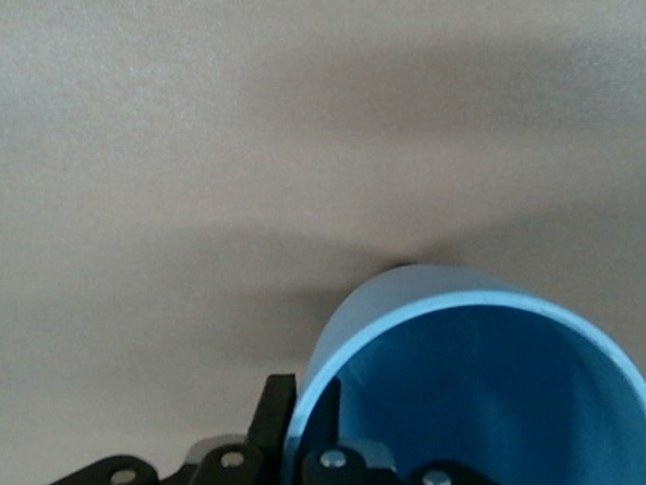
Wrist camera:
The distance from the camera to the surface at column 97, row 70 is 201mm.
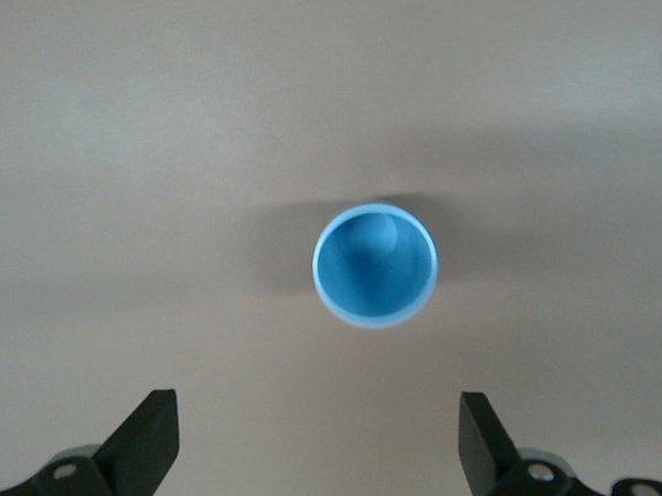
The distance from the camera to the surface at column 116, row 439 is 125mm.
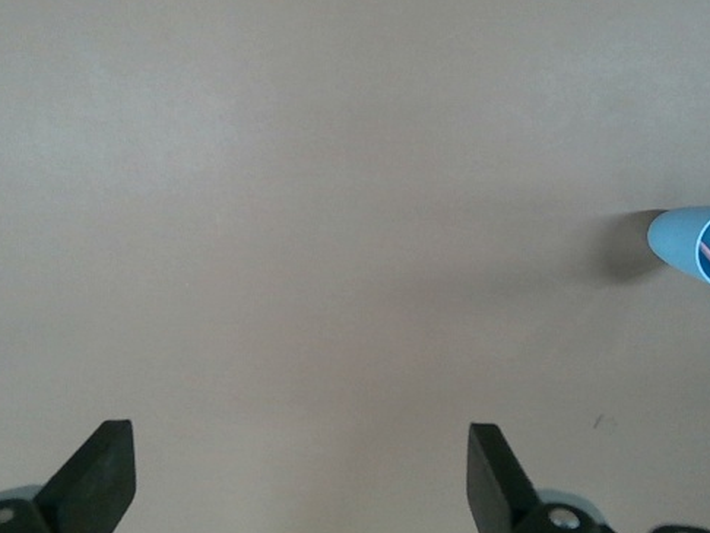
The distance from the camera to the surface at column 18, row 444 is 645mm.
